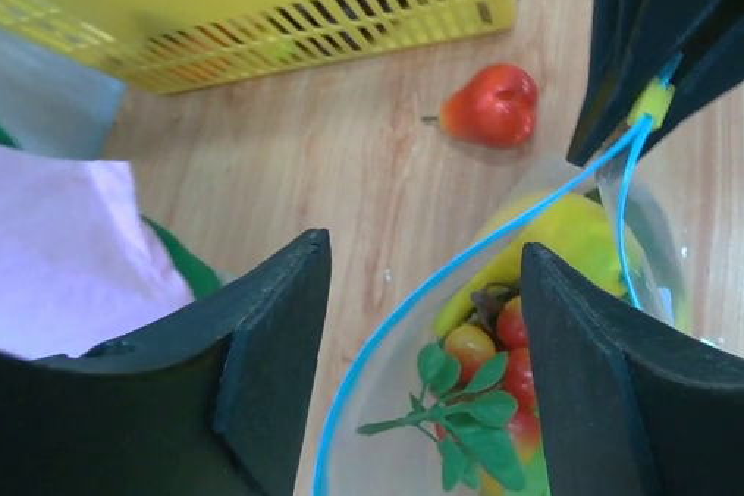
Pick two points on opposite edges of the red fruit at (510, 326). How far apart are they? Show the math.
True size ≈ 1.8 cm
Endpoints: (506, 304), (514, 346)
Size in the image = √((514 − 506)² + (346 − 304)²) = 43 px
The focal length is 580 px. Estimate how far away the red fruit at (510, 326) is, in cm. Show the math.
Distance = focal length × true size / size in the image = 580 × 1.8 / 43 = 24.3 cm
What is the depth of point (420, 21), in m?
0.467
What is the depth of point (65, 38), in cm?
46.8
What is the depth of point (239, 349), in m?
0.082
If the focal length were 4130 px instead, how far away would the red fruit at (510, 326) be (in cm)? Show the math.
Distance = focal length × true size / size in the image = 4130 × 1.8 / 43 = 172.9 cm
